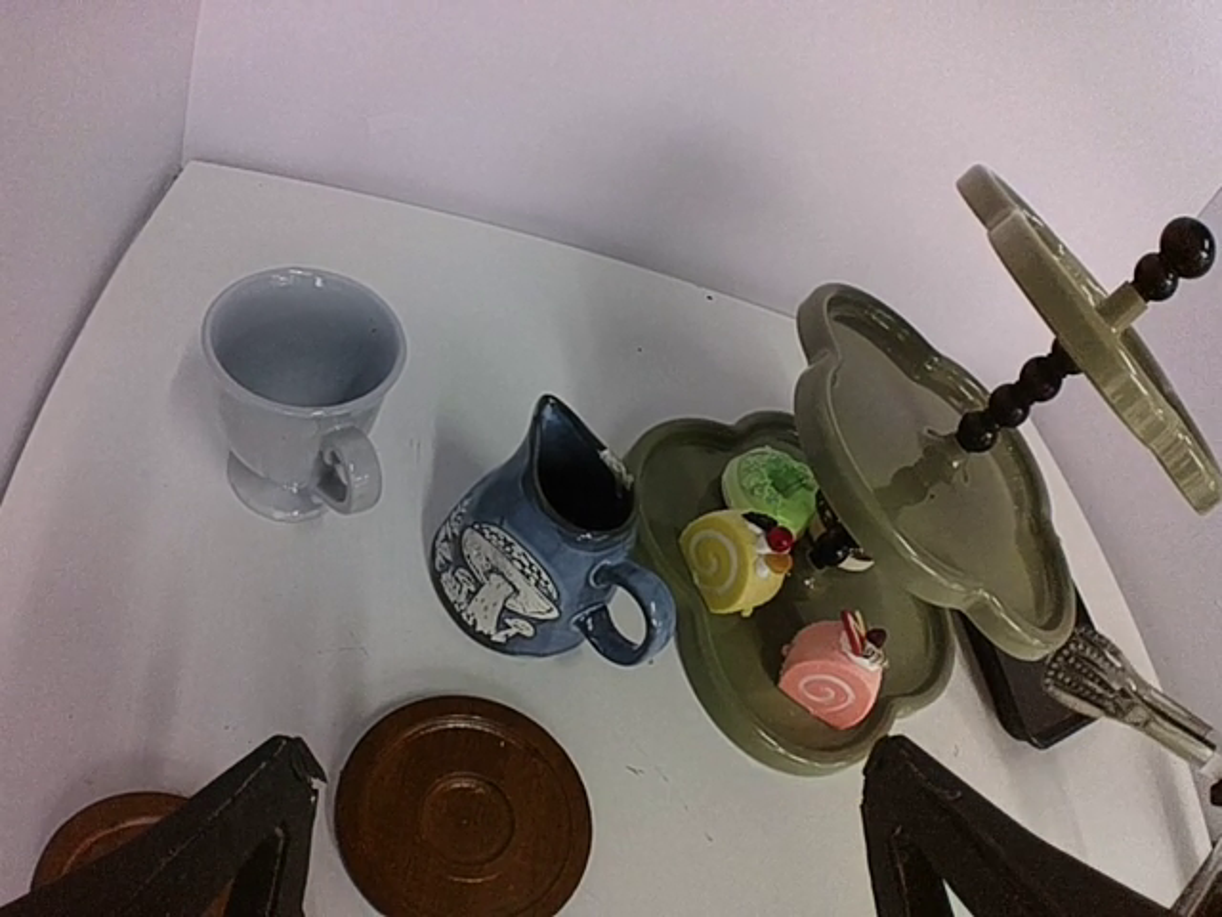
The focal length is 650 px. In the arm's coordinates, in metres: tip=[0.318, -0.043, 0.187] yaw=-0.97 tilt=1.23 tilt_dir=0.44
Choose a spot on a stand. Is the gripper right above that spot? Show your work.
Stand: pixel (898, 459)
Spot straight below the gripper: (402, 866)
Offset right in the picture ≈ 0.189 m
Offset up in the picture ≈ 0.178 m
Picture right, in the arm's axes = (cos(yaw), sin(yaw)) = (cos(-0.97), sin(-0.97)) = (0.565, -0.825)
Picture up, in the arm's axes = (-sin(yaw), cos(yaw)) = (0.825, 0.565)
Move = offset right × picture right + offset up × picture up = 0.189 × (0.565, -0.825) + 0.178 × (0.825, 0.565) = (0.254, -0.055) m
Target = tip + move = (0.318, -0.043) + (0.254, -0.055) = (0.572, -0.098) m
Distance to move = √(0.254² + (-0.055)²) = 0.260 m
Lined up (within 0.02 m)? 0.260 ≥ 0.02, so no
